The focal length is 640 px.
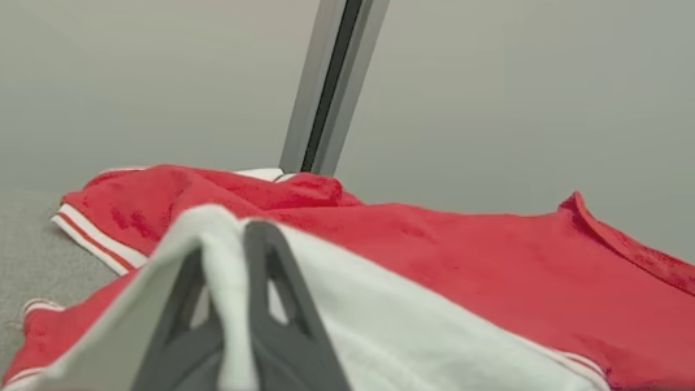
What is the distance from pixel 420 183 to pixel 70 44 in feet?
1.53

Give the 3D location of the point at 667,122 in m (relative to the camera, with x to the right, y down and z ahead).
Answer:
(0.428, -0.096, 0.919)

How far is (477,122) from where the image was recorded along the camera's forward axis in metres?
0.84

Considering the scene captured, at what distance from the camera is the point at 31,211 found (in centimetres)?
35.2

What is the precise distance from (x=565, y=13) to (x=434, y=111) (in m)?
0.19

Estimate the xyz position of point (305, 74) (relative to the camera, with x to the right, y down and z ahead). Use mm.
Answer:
(-48, -139, 739)

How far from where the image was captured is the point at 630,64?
86.1cm

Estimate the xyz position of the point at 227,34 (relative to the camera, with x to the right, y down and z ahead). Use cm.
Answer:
(-12.9, -17.6, 68.9)

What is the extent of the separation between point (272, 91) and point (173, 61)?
11.7 cm

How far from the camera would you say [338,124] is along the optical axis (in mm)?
795

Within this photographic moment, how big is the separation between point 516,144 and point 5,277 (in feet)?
2.33

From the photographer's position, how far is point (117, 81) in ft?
2.21

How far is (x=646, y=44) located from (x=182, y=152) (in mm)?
591

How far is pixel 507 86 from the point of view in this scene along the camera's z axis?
827 millimetres

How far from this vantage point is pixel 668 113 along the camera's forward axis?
0.91 m

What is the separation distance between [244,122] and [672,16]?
54.2cm

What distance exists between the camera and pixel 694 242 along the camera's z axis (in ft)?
3.36

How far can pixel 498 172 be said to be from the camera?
885 mm
